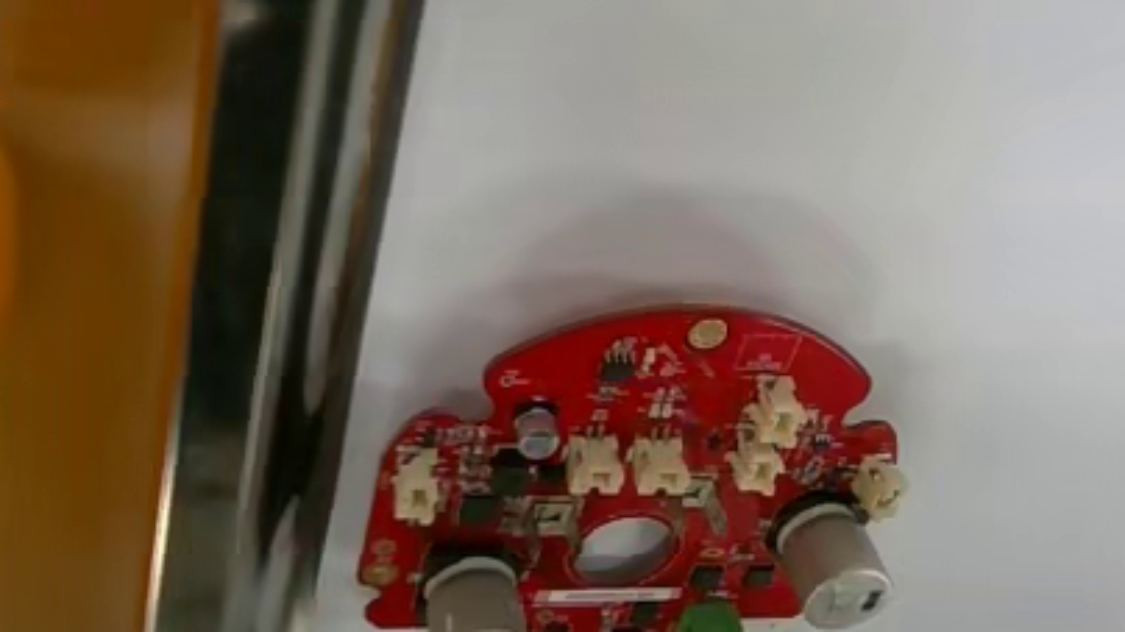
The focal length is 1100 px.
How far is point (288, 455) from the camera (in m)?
0.17
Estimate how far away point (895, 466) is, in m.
0.19
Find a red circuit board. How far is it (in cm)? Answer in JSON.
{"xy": [703, 380], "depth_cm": 17.4}
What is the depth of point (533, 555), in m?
0.19
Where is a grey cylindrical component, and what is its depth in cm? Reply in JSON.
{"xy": [474, 622], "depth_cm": 17.5}
